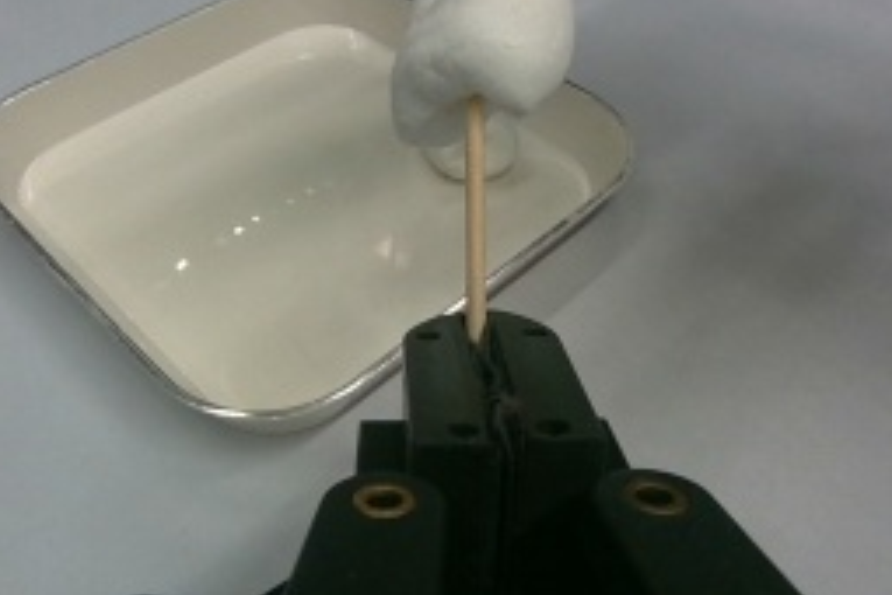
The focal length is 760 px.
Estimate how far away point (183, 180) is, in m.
0.231
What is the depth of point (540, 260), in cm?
21.0
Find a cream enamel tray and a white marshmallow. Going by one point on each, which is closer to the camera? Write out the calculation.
Cream enamel tray: at (197, 169), depth ≈ 23.4 cm
White marshmallow: at (487, 47), depth ≈ 11.4 cm
Comparison: 11.4 < 23.4
Closer to the camera: white marshmallow
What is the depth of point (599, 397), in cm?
18.6
